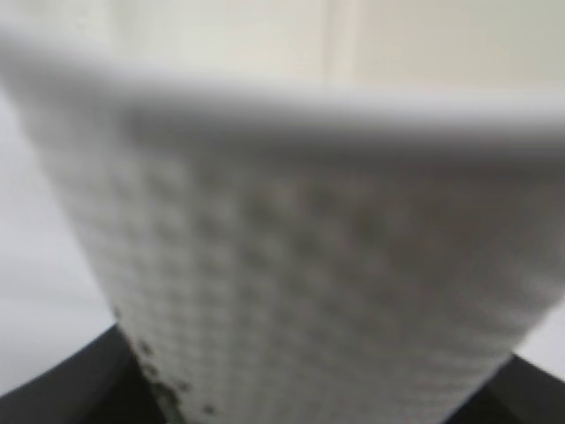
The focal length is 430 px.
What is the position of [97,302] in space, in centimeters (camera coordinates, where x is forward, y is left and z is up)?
(22.6, 9.6, -5.4)

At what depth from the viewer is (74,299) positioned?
22.4cm

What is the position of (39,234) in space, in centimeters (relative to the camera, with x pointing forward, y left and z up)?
(25.5, 14.2, -2.1)

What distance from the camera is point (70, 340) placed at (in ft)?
0.679

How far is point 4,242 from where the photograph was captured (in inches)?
9.79

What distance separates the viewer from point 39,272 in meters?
0.235

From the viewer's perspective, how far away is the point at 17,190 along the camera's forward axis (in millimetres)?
282

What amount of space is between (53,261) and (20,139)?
0.438 feet

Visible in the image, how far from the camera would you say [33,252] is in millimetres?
245

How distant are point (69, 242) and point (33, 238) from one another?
2.0 cm

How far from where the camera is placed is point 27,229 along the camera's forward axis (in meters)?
0.258

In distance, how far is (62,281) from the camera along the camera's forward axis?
23.2 cm

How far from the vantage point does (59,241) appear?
9.95 inches

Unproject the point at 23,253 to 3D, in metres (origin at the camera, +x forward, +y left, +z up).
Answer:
(0.244, 0.144, -0.031)
